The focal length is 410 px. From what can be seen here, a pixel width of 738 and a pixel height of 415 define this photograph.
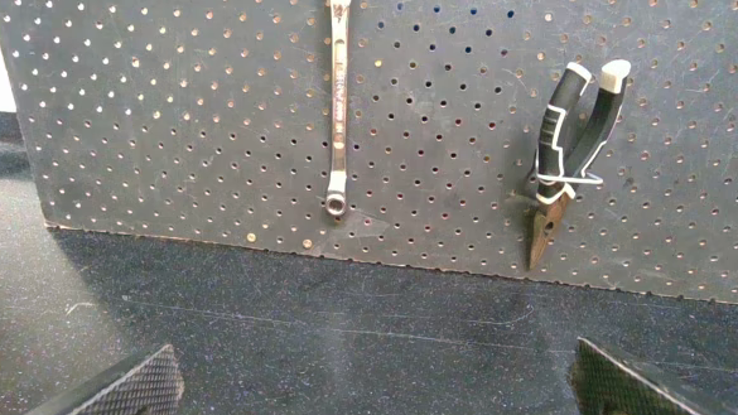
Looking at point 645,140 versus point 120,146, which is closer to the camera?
point 645,140

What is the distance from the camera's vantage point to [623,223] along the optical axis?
33.0 cm

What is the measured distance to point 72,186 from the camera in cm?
37.7

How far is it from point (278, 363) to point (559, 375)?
189 mm

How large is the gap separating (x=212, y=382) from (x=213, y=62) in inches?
9.30

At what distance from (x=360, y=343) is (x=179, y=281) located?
162 mm

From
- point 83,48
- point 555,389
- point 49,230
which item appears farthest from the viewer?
point 49,230

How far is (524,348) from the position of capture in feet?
0.953

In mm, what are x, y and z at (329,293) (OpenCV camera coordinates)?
(-32, 70, 333)

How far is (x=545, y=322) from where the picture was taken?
12.35 inches

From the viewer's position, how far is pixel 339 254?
370 millimetres

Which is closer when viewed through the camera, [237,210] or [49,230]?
[237,210]

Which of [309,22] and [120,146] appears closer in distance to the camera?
[309,22]

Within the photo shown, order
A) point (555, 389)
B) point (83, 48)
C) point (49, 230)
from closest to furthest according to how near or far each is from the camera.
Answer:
point (555, 389)
point (83, 48)
point (49, 230)

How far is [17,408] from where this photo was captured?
0.235 metres

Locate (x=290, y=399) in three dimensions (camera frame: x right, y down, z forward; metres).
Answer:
(-0.048, 0.118, 0.248)

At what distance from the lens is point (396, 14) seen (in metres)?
0.295

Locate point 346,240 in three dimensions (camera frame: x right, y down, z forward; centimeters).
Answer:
(-2.0, 2.9, 36.5)

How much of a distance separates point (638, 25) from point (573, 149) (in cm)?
9.1

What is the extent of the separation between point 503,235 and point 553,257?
0.047m

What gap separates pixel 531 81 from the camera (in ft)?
0.985

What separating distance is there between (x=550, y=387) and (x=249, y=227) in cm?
27.1

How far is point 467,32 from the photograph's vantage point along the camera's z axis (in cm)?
29.4
